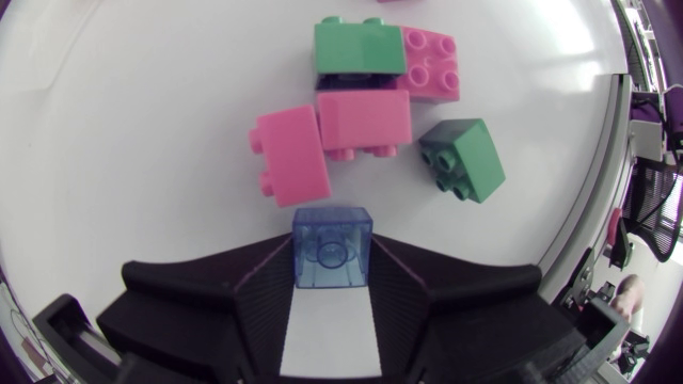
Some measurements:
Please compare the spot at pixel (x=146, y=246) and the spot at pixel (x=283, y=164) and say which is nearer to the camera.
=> The spot at pixel (x=283, y=164)
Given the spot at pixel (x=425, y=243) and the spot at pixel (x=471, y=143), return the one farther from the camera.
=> The spot at pixel (x=425, y=243)
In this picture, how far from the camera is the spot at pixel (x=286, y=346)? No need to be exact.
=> 13 cm
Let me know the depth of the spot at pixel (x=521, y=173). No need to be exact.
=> 13 cm
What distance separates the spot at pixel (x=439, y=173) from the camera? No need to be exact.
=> 11 cm
